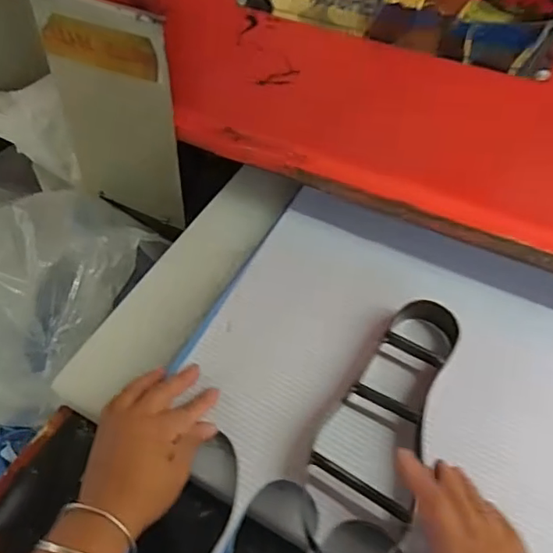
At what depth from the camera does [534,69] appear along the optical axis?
1.452ft

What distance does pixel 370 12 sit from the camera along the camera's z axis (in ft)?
1.53

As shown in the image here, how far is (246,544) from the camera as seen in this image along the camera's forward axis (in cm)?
45.1

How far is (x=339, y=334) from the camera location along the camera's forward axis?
1.742ft

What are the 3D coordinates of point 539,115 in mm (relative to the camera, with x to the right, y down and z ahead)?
(212, -130, 464)

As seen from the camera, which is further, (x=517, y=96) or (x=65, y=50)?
(x=65, y=50)

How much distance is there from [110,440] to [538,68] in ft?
1.47

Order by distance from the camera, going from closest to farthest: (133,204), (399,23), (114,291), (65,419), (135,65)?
(399,23) < (65,419) < (135,65) < (114,291) < (133,204)

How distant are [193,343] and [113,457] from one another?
13.6 cm

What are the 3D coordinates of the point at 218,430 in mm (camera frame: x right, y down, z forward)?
(-51, 136, 470)

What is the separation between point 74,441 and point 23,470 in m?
0.05

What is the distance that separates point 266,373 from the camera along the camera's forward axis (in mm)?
511

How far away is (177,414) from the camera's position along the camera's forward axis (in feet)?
1.48

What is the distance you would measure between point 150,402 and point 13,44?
0.83 m

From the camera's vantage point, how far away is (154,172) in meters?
0.68

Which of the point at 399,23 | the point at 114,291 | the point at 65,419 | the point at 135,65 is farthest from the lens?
the point at 114,291

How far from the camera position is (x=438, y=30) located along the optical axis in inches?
17.63

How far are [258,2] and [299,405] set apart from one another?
1.214 ft

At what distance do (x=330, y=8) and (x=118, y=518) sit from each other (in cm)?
44.9

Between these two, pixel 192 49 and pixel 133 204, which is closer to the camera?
pixel 192 49

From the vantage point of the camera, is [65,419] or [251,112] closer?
[65,419]

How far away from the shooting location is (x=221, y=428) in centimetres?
47.0

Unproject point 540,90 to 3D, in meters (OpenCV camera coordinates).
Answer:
(0.207, -0.147, 0.452)
